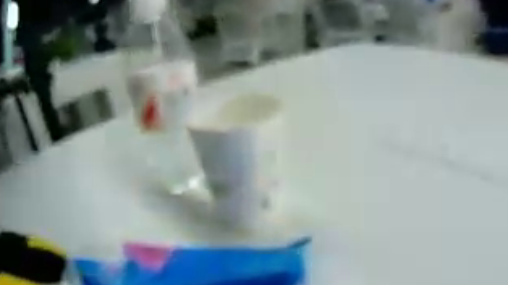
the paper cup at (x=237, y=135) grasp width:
49 millimetres
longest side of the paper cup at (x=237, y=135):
96 millimetres
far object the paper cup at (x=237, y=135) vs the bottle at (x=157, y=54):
The bottle
